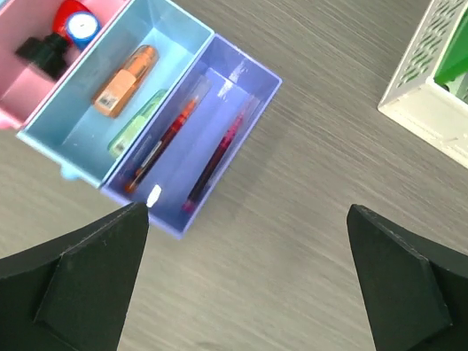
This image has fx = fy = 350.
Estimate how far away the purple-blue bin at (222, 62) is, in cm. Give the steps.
Actual size ≈ 15.4 cm
Opposite edges: (160, 186), (249, 57)
Apparent size = √((249 − 160)² + (186 − 57)²) = 157 px
Depth = focal length × actual size / apparent size = 350 × 15.4 / 157 = 34.3 cm
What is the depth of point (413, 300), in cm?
8.8
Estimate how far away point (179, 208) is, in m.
0.349
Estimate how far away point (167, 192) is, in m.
0.350
